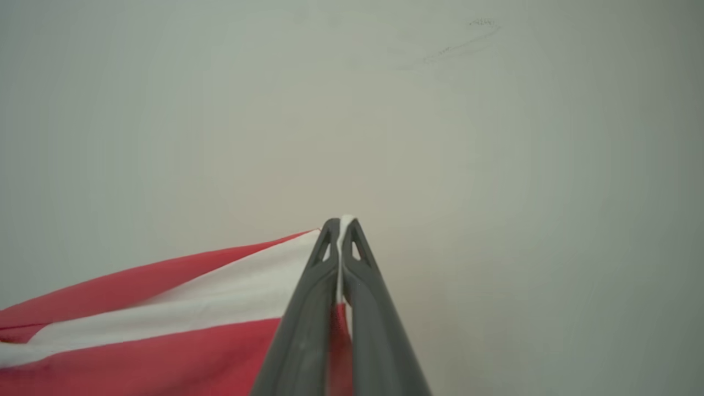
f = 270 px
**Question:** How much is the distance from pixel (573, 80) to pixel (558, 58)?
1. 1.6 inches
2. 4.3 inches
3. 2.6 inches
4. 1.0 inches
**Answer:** 4

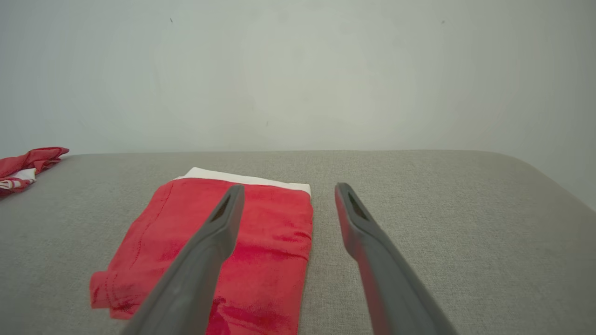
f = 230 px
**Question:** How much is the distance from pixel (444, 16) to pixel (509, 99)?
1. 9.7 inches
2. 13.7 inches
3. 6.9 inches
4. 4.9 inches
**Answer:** 1

